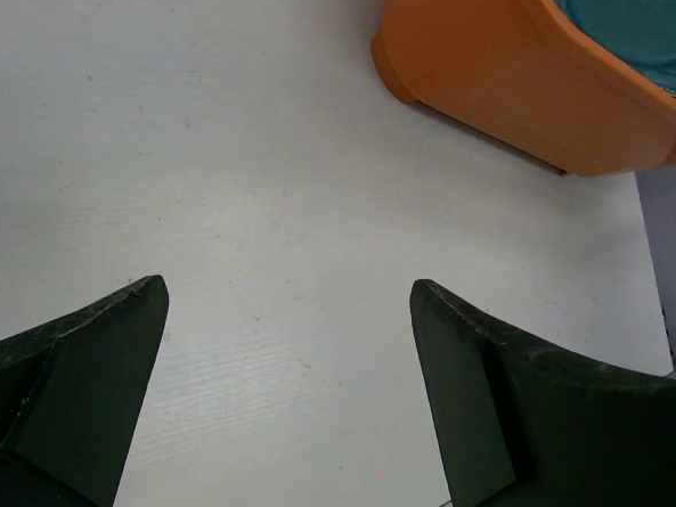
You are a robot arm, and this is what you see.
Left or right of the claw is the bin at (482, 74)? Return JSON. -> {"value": "right"}
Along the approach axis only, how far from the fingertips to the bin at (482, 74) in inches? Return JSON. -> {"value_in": 9.0}
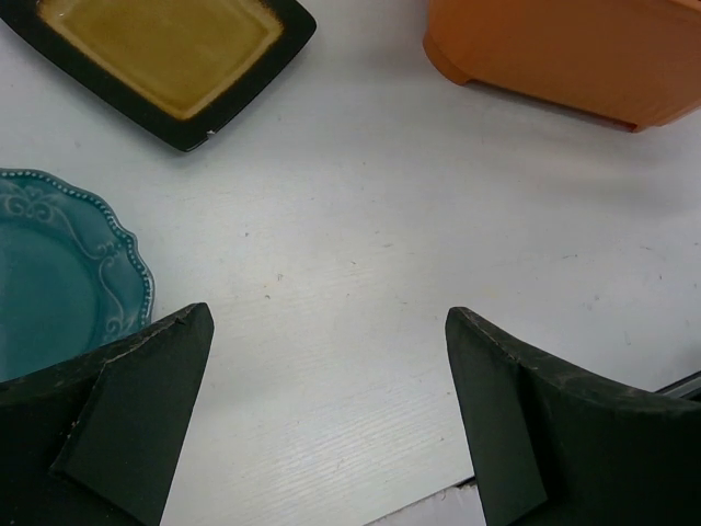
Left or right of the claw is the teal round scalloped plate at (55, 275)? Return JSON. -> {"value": "left"}
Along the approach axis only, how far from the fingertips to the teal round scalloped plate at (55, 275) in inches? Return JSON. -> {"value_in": 4.0}
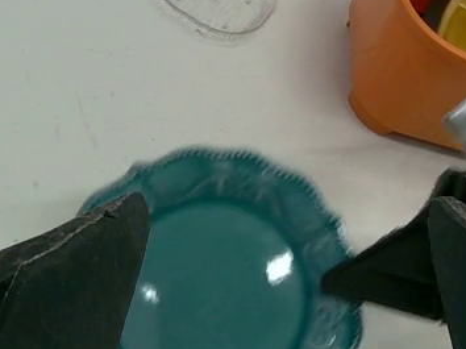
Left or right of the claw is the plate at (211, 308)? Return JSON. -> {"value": "left"}
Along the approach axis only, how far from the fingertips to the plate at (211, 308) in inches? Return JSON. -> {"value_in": 1.9}
